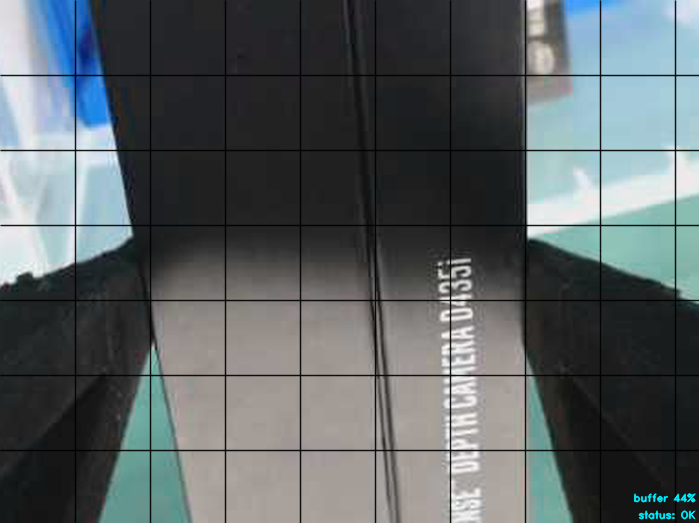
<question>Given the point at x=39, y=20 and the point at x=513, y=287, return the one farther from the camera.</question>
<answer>the point at x=39, y=20</answer>
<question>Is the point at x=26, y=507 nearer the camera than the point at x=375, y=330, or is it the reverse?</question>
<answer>the point at x=26, y=507</answer>
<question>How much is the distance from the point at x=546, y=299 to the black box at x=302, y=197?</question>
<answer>~1.3 inches</answer>
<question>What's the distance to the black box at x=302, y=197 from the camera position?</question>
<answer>~5.9 inches</answer>
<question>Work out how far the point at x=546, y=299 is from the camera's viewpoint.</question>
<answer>~5.9 inches</answer>
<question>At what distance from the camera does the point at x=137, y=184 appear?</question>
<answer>~5.8 inches</answer>
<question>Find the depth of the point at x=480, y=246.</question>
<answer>~6.0 inches</answer>
